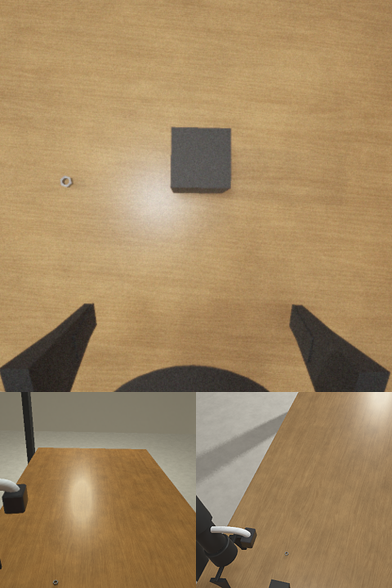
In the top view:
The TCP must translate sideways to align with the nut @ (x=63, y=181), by 12cm left.
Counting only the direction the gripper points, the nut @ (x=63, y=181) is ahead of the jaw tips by 12cm.
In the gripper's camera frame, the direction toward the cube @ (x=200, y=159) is up.
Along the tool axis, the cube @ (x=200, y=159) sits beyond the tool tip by 9cm.
